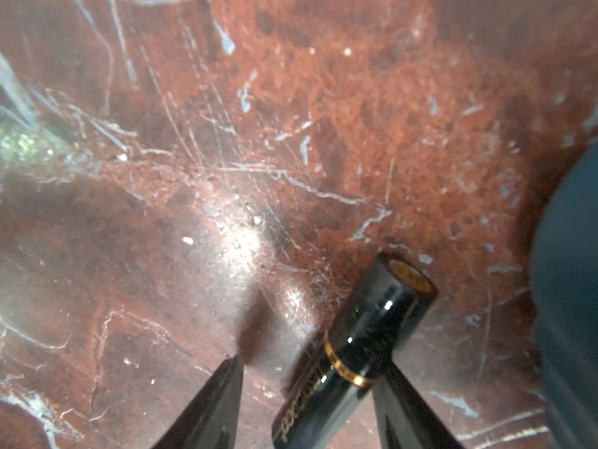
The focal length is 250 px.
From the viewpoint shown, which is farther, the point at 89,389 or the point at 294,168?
the point at 89,389

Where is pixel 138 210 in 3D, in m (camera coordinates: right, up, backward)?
(-0.053, 0.004, -0.085)

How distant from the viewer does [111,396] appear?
121mm

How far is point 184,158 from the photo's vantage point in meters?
0.08

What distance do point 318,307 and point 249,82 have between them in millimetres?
69

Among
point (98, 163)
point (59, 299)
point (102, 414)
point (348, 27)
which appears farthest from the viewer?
point (102, 414)

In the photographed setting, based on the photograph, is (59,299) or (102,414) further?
(102,414)

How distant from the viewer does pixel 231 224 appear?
8.2 centimetres

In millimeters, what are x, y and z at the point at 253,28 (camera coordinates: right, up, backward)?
(-11, 46, -64)

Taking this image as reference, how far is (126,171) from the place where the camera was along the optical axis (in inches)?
3.20

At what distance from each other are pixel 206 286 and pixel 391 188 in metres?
0.07

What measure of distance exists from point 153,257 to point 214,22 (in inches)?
2.80

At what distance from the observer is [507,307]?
79mm

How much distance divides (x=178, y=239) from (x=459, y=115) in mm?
91

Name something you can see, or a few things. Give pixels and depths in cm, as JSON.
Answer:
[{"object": "lipstick", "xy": [362, 341], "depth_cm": 7.0}]

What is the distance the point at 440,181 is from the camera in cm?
6.9

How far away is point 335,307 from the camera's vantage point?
0.09 m

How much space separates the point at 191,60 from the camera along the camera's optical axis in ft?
0.22
